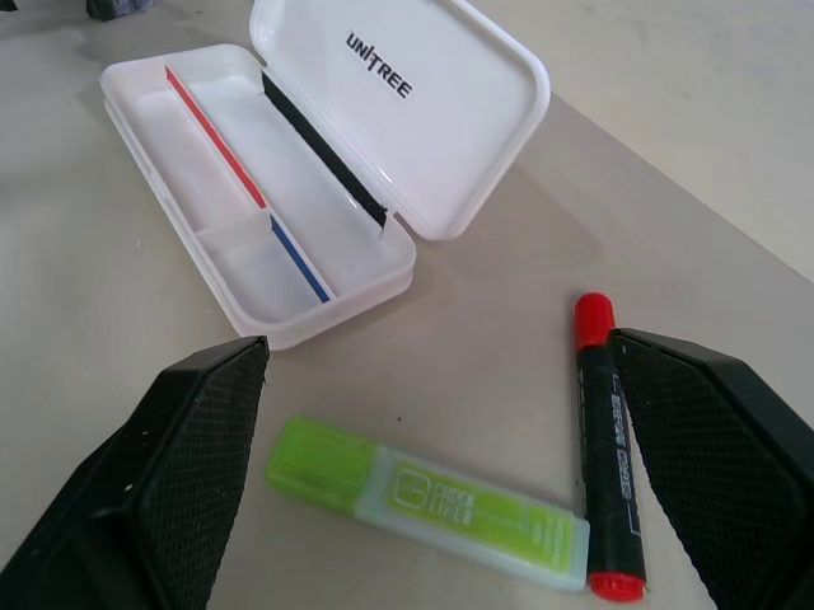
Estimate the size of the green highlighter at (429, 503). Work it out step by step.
Real size ≈ 11.8 cm
Opposite edges: (274, 448), (586, 559)
Apparent size = √((586 - 274)² + (559 - 448)²) = 331 px
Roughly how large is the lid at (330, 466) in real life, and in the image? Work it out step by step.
Real size ≈ 3.5 cm
Opposite edges: (275, 446), (367, 480)
Apparent size = √((367 - 275)² + (480 - 446)²) = 98 px
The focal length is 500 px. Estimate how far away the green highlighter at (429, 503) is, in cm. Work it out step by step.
Depth = focal length · real size / apparent size = 500 · 11.8 / 331 = 17.8 cm
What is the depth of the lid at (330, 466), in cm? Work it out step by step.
Depth = focal length · real size / apparent size = 500 · 3.5 / 98 = 17.9 cm
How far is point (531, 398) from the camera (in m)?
0.215
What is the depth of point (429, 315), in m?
0.232
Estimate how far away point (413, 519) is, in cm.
17.8
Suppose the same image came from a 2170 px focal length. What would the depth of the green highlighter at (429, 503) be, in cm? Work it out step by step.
Depth = focal length · real size / apparent size = 2170 · 11.8 / 331 = 77.4 cm
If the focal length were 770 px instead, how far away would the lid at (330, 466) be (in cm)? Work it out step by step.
Depth = focal length · real size / apparent size = 770 · 3.5 / 98 = 27.5 cm
